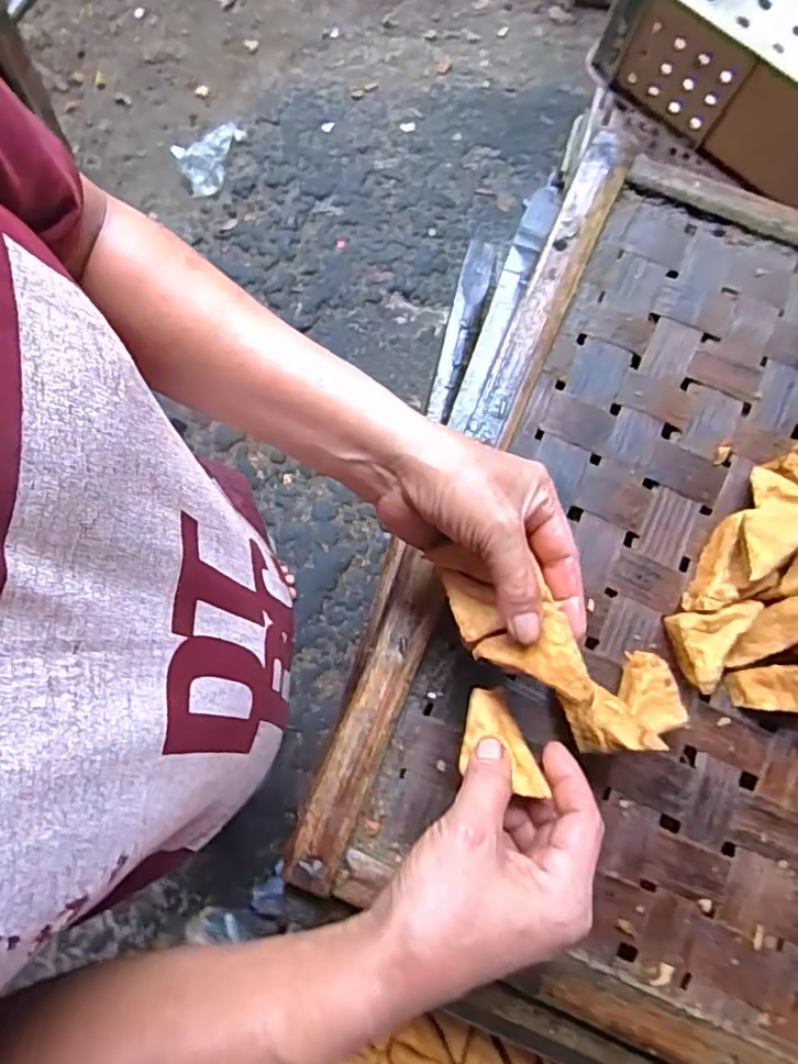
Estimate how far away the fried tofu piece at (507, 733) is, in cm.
36.9
